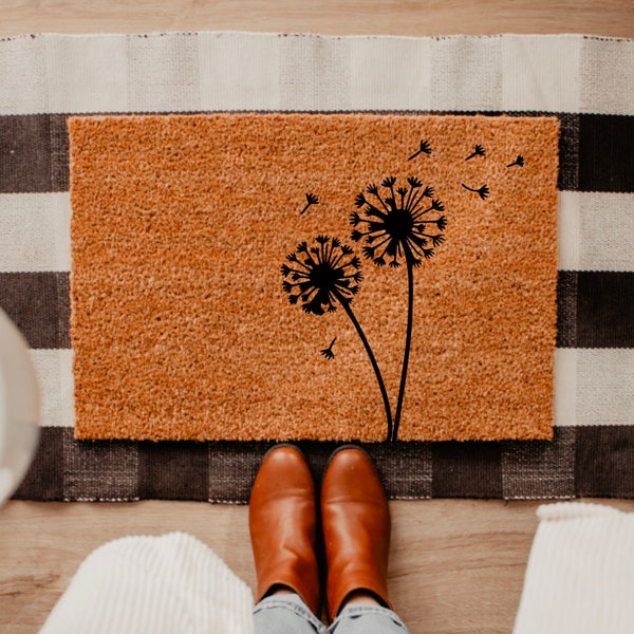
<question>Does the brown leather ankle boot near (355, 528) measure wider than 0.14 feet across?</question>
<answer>Yes.</answer>
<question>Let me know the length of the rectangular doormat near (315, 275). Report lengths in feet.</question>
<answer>2.4 feet.</answer>
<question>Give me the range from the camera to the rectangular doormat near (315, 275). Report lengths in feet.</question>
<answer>4.3 feet.</answer>
